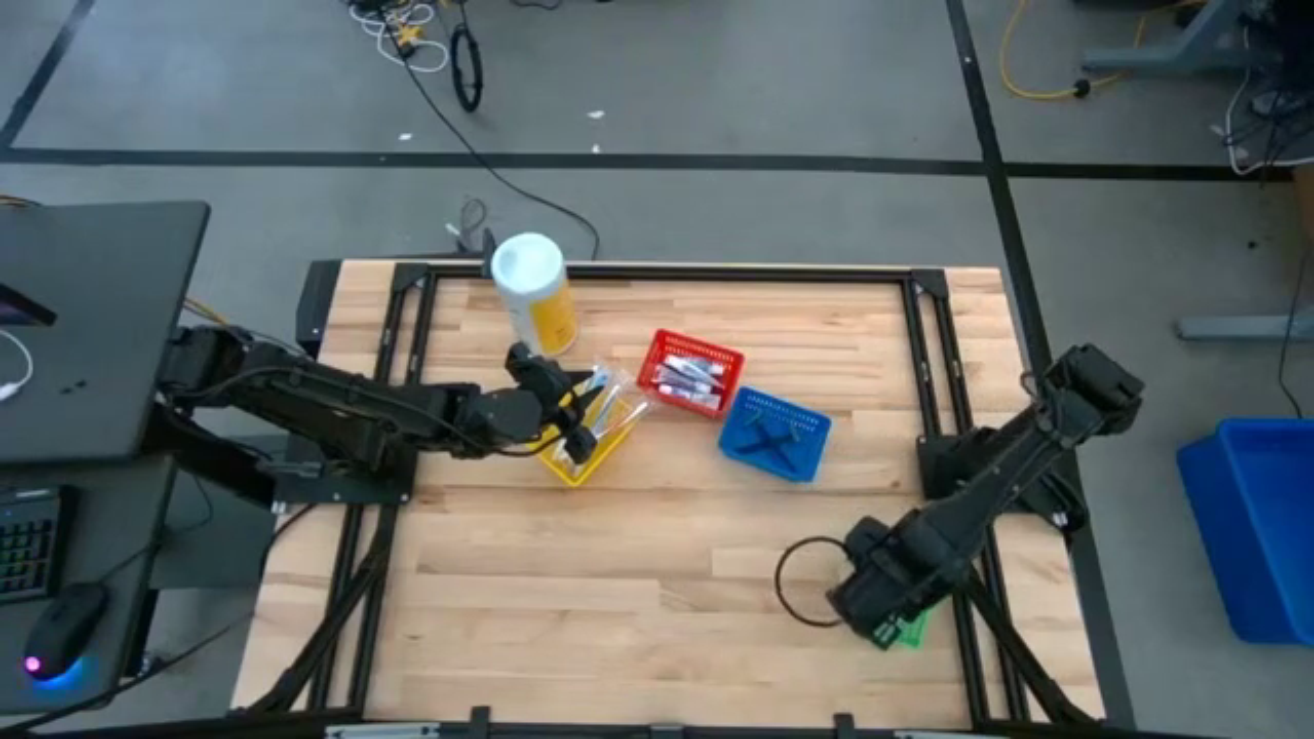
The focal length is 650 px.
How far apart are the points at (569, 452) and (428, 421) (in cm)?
18.6
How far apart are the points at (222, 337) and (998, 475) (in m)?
0.820
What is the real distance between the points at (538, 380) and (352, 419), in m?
0.290
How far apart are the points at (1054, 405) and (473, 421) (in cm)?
60.9
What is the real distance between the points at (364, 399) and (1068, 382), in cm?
73.7
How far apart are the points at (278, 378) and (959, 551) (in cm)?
70.6
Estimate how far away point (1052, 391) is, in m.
0.660
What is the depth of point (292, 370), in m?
0.697
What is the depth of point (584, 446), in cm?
82.9
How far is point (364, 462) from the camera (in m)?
0.897
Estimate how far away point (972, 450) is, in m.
0.888
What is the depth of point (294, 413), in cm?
81.0
